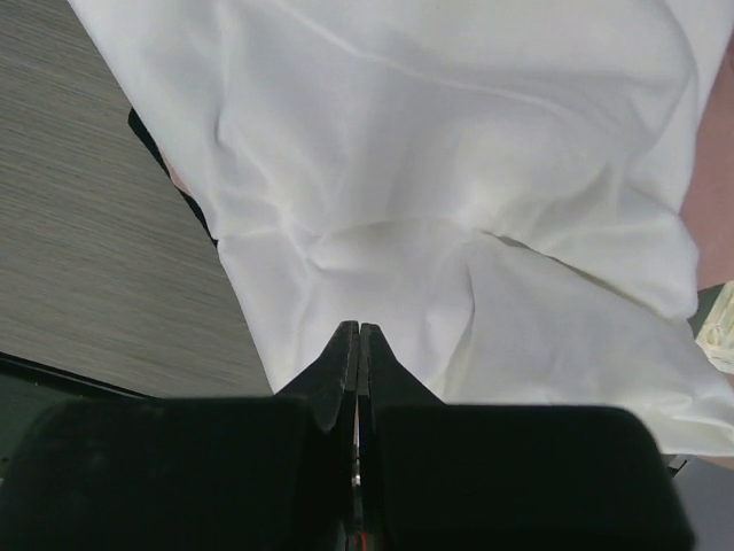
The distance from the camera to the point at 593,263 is 175 mm.
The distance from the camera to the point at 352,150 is 166 mm.
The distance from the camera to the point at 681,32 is 154 mm.
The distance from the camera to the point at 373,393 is 84 mm.
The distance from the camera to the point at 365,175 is 170 mm.
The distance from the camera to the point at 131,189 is 263 mm.
